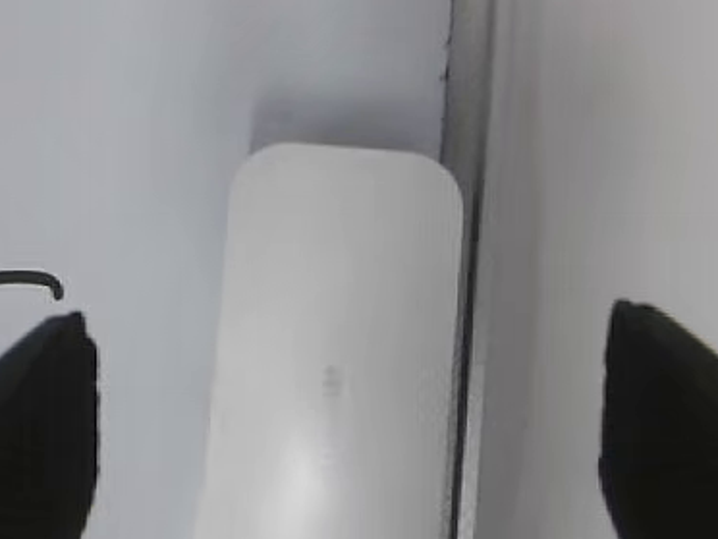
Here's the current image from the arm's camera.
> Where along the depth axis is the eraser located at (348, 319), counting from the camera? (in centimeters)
About 26.5 cm.
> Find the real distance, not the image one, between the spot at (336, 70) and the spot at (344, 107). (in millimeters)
Roughly 11 mm in a straight line.
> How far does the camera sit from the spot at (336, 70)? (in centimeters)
Looks like 26.4 cm.
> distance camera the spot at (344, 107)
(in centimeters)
Close to 26.5 cm.
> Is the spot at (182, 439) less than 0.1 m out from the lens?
no
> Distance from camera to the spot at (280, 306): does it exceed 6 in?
yes
